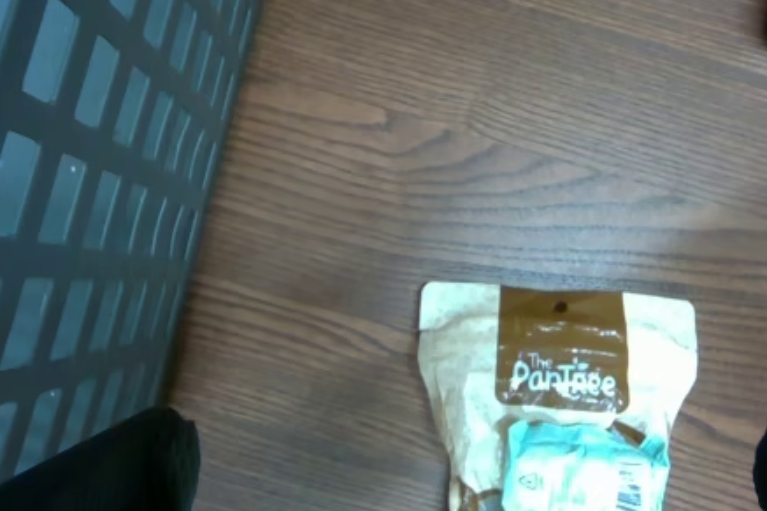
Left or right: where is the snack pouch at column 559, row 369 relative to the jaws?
right
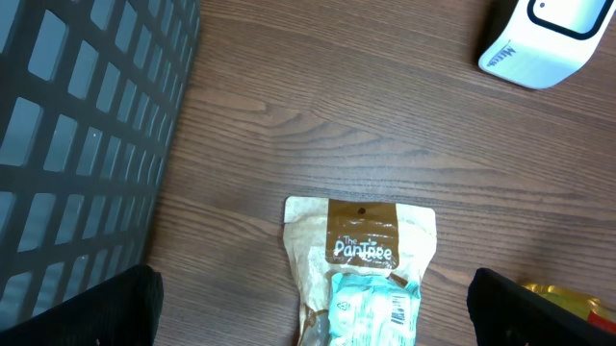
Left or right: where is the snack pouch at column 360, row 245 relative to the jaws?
right
